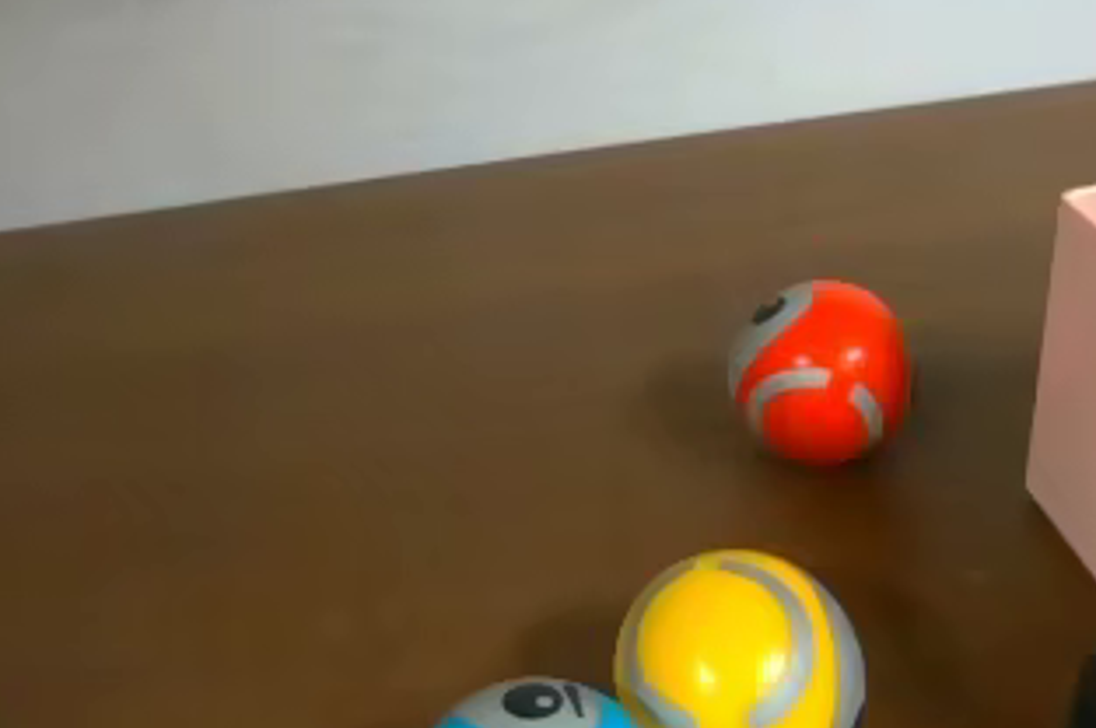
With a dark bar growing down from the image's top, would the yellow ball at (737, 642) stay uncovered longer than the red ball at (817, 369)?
Yes.
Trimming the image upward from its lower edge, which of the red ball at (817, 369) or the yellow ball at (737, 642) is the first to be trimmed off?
The yellow ball.
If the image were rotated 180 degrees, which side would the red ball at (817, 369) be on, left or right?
Left.
